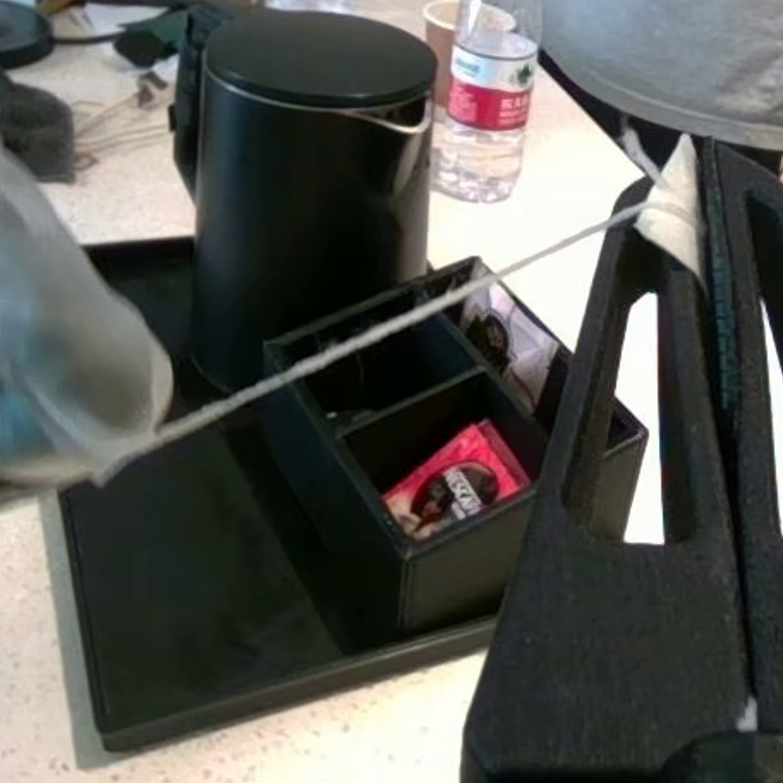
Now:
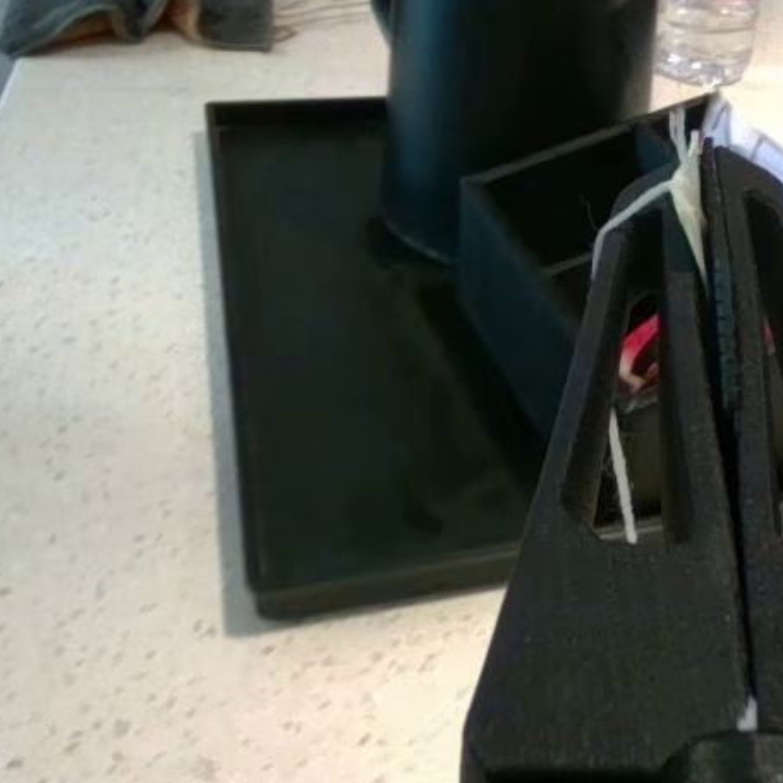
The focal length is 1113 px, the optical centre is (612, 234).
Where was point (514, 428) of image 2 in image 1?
[315, 558]
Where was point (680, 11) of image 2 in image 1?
[455, 139]
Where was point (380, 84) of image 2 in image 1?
[184, 226]
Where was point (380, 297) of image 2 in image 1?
[193, 441]
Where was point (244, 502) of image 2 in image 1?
[86, 652]
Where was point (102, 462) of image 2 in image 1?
out of view
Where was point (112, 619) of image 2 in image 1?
out of view
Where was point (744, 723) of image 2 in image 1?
on the gripper
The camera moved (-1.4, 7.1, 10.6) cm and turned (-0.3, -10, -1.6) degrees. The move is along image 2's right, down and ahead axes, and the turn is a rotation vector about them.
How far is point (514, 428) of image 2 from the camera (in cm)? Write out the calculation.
Match in image 1: (315, 558)
Lens distortion: small
With the camera's turn undone = (315, 558) rotated by (0.3, 10, 1.6) degrees = (508, 536)
Shift in y = 536 - 428 = 108 px
Pixels from centre = 536 - 234 = 302 px
Depth = (focal length × move down - pixels from centre × move ahead) / shift = (1113 × 7.1 - 302 × 10.6) / 108 = (7902.3 - 3201.2) / 108 = 4701.1 / 108 = 43.5 cm
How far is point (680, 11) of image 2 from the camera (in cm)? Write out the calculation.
Match in image 1: (455, 139)
Lens distortion: small
With the camera's turn undone = (455, 139) rotated by (0.3, 10, 1.6) degrees = (653, 132)
Shift in y = 132 - 11 = 121 px
Pixels from centre = 132 - 234 = -102 px
Depth = (focal length × move down - pixels from centre × move ahead) / shift = (1113 × 7.1 - (-102) × 10.6) / 121 = (7902.3 - (-1081.2)) / 121 = 8983.5 / 121 = 74.2 cm
